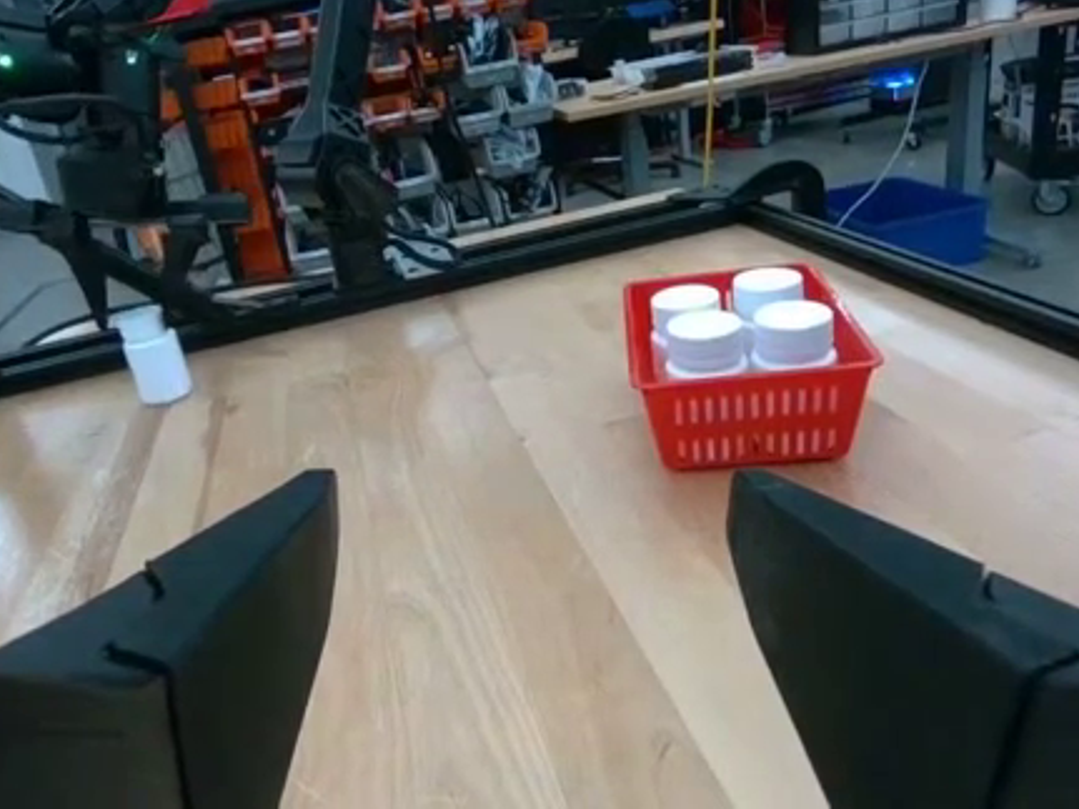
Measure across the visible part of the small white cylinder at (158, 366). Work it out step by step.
True size ≈ 7.6 cm
Edges: (139, 310), (170, 402)
Size in the image = √((170 - 139)² + (402 - 310)²) = 97 px
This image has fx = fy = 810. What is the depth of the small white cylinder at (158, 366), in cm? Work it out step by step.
Distance from the camera = focal length × true size / size in the image = 810 × 7.6 / 97 = 63.5 cm
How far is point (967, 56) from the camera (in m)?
2.744
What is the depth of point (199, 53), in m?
2.461
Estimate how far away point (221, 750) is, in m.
0.068
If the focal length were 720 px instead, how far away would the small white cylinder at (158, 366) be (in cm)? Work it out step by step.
Distance from the camera = focal length × true size / size in the image = 720 × 7.6 / 97 = 56.4 cm
